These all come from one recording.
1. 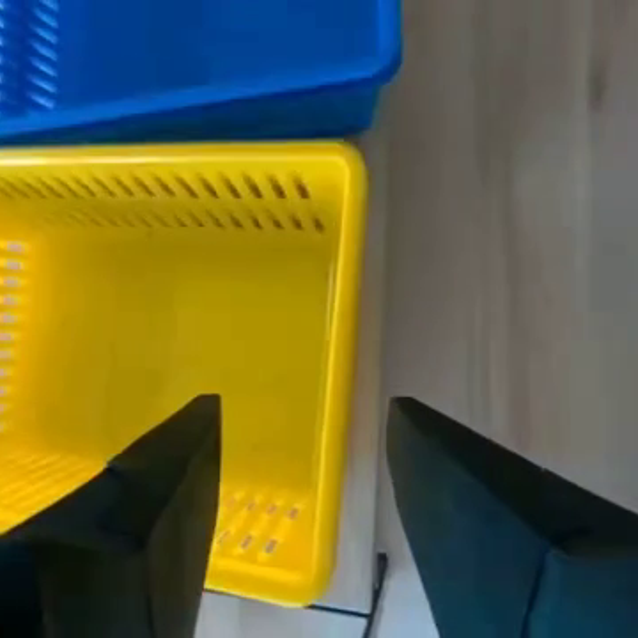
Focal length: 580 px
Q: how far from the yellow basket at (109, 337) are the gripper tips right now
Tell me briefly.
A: 14.6cm.
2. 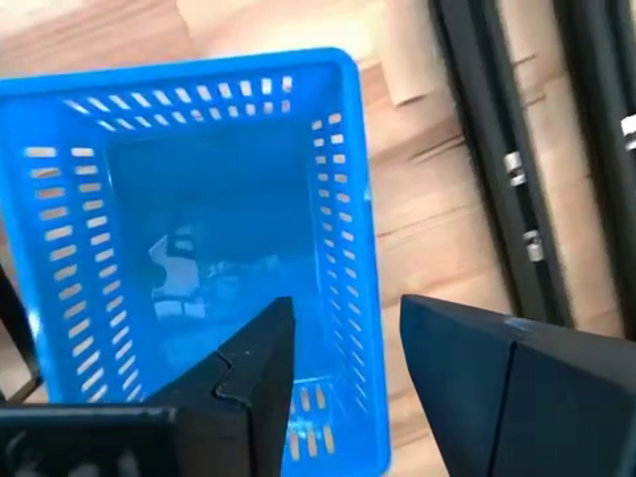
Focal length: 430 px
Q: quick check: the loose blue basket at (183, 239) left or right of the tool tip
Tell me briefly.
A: Left!
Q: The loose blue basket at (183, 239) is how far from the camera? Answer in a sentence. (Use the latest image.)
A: It's about 19.8cm away.
